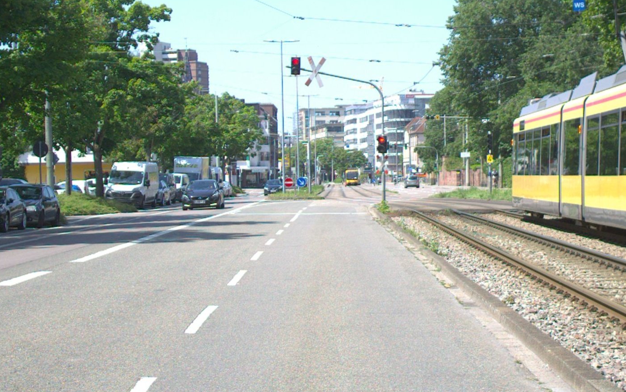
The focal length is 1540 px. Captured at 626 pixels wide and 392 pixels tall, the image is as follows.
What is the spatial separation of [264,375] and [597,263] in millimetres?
15011

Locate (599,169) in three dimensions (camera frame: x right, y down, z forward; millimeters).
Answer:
(6181, -577, 33155)

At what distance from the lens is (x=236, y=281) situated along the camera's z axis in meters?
21.1

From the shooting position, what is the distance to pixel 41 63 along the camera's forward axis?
2114 inches

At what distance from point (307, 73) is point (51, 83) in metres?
11.2

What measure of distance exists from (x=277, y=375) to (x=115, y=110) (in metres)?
65.5

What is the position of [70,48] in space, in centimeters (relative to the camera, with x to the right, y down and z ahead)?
(-865, -521, 5501)

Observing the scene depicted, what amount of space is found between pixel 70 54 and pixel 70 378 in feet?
147

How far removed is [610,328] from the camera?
14673 millimetres

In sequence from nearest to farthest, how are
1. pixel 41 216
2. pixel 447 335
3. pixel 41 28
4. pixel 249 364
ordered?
pixel 249 364
pixel 447 335
pixel 41 216
pixel 41 28

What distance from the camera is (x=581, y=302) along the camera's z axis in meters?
17.7

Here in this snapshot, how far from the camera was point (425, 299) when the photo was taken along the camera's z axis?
1818cm

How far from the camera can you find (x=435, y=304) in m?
17.6

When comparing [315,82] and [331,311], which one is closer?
[331,311]

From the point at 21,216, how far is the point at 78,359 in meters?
35.8

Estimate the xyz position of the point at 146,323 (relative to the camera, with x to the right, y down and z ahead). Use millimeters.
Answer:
(-1671, 1264, 15404)

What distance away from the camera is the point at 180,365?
12114 mm

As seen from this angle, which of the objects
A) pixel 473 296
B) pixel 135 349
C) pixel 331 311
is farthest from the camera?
pixel 473 296

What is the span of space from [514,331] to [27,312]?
536 cm

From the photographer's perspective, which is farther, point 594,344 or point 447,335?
point 447,335

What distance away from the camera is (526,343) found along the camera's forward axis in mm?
13733

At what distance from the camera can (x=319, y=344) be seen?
1346 centimetres
